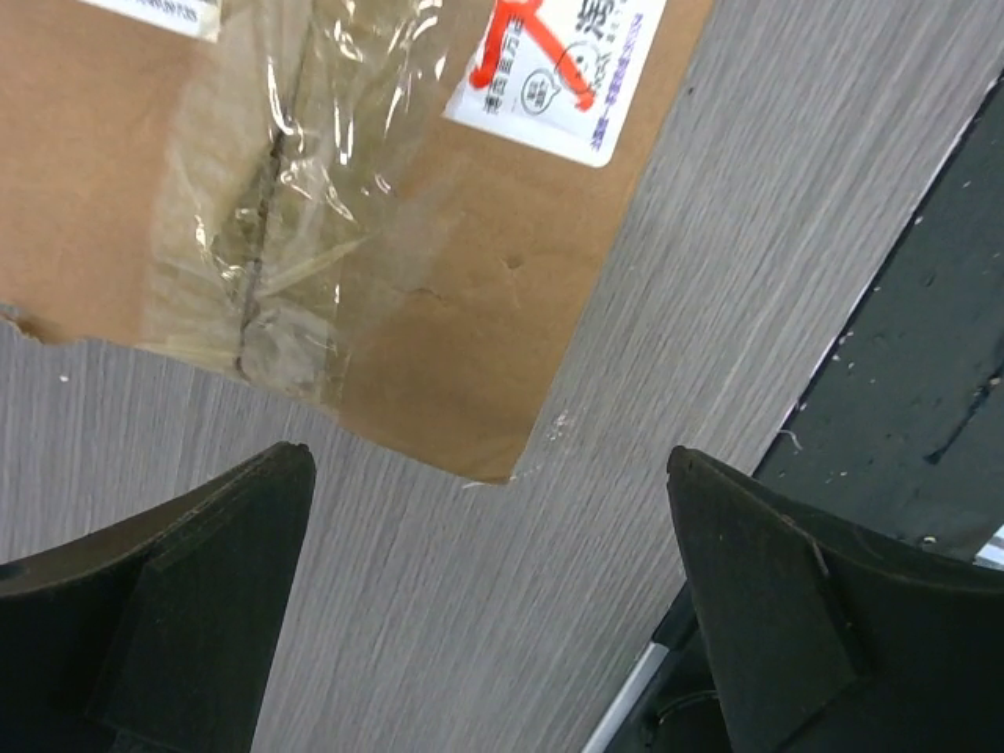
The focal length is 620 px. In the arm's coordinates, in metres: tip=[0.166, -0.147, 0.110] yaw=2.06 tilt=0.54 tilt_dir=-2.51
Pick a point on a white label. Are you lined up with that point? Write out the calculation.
White label: pixel (190, 24)
Where the gripper would land: (491, 445)
Error right in the picture ≈ -0.062 m
Error up in the picture ≈ 0.095 m
Picture right, in the arm's axes = (cos(yaw), sin(yaw)) = (cos(2.06), sin(2.06)) = (-0.470, 0.883)
Picture up, in the arm's axes = (-sin(yaw), cos(yaw)) = (-0.883, -0.470)
Move = error right × picture right + error up × picture up = -0.062 × (-0.470, 0.883) + 0.095 × (-0.883, -0.470) = (-0.055, -0.099) m
Goal = tip + move = (0.166, -0.147) + (-0.055, -0.099) = (0.111, -0.246) m
Length of the move = √((-0.055)² + (-0.099)²) = 0.113 m
Lined up (within 0.02 m)? 0.113 ≥ 0.02, so no
